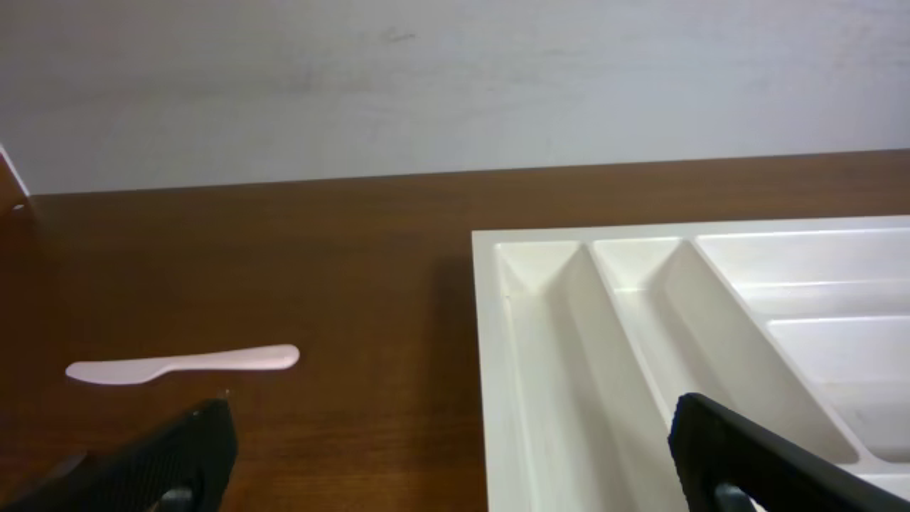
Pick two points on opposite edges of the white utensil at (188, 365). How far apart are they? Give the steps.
True size ≈ 17.0 cm
Edges: (69, 376), (297, 356)
Size in the image = sqrt((297 - 69)^2 + (376 - 356)^2) = 229 px
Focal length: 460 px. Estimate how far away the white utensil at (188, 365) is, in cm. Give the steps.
Distance from the camera = focal length * true size / size in the image = 460 * 17.0 / 229 = 34.1 cm
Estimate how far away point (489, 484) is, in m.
0.205
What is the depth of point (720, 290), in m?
0.308
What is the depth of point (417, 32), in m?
0.531
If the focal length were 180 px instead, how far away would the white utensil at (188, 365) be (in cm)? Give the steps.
Distance from the camera = focal length * true size / size in the image = 180 * 17.0 / 229 = 13.4 cm
